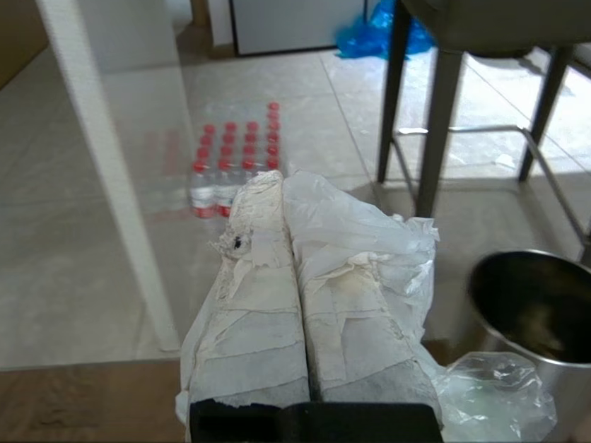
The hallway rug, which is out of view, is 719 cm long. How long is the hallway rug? The hallway rug is 719 cm long.
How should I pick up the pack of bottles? Grip the whole pack firmly from both sides and keep it level as you lift.
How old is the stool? I can't tell the stool's age from a photo.
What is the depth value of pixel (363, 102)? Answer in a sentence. It's roughly 183.8 centimeters from the lens.
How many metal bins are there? Just one.
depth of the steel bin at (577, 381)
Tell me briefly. Looks like 58.4 centimeters.
